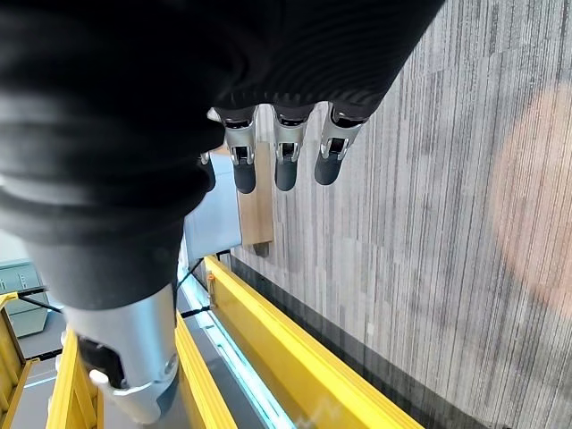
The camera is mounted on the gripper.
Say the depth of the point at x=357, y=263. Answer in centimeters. 73.1 centimeters
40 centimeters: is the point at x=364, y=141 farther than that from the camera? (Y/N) Y
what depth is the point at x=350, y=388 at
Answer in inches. 22.1 inches
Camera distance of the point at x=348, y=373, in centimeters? 60.6 centimeters
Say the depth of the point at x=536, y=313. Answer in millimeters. 440 millimeters
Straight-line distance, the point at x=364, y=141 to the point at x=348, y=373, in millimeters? 511 millimeters
